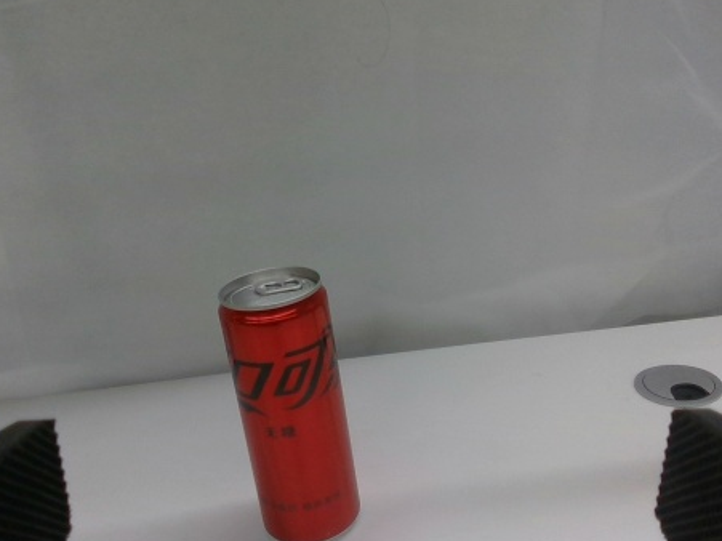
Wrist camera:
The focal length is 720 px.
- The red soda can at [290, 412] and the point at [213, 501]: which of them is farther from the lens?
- Looks like the point at [213, 501].
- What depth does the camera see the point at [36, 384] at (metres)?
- Estimated at 0.615 metres.
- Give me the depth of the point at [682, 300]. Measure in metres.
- It's 0.652 metres away.
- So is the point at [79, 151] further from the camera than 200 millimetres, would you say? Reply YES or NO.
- YES
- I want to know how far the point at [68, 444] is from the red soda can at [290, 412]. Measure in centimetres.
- 25.5 centimetres or so.
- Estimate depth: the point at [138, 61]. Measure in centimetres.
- That's 53.4 centimetres.
